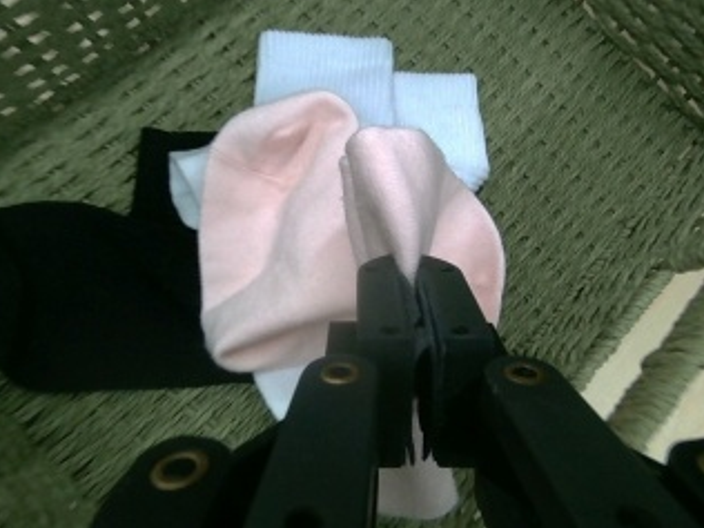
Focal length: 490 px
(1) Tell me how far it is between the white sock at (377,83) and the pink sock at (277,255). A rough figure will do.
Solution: approximately 114 millimeters
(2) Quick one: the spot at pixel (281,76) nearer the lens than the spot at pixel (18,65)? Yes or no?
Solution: no
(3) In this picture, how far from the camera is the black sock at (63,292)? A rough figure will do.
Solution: approximately 201 millimeters
